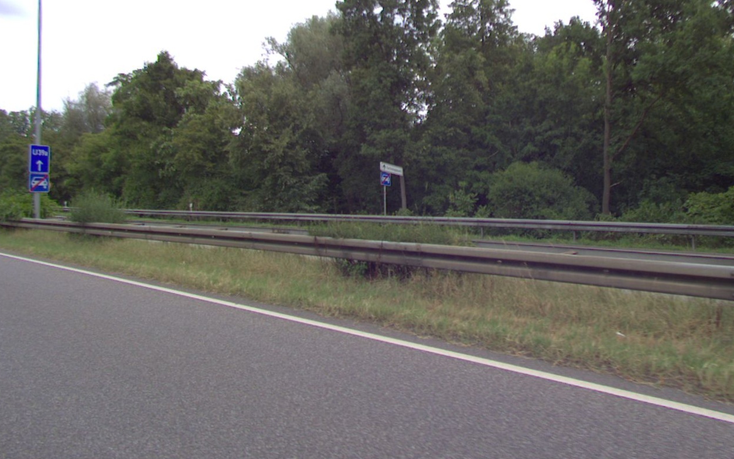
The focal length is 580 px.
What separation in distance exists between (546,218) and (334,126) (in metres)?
23.4

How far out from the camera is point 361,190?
49306 millimetres

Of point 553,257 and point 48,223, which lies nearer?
point 553,257

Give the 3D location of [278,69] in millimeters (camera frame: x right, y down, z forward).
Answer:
(-6992, -12430, 46955)

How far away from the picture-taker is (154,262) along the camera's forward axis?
1154cm

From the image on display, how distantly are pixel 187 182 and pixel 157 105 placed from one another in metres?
10.7

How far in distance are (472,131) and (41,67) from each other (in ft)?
92.1

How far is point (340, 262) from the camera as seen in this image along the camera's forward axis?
9.97 m

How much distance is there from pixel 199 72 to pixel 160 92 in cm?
552

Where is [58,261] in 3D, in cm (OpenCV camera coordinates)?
(-666, 63, 1373)

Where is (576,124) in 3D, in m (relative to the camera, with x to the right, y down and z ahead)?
(14.28, -6.91, 38.19)

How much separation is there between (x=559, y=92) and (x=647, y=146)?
20.3 ft

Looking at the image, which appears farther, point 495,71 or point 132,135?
point 132,135

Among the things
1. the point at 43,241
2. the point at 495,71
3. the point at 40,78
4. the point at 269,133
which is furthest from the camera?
the point at 495,71

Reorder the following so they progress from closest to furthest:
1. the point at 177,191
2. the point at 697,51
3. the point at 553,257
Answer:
the point at 553,257
the point at 697,51
the point at 177,191

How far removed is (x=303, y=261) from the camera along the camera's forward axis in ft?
32.2

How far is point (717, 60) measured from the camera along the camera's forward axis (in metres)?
23.0

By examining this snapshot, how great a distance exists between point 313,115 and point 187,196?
14.7m

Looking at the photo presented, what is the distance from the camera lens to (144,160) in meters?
52.3

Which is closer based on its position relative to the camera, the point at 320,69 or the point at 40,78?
the point at 40,78

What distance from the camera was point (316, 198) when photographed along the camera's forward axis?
128 feet

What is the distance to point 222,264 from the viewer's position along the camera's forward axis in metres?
10.6

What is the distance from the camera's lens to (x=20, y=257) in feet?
49.0
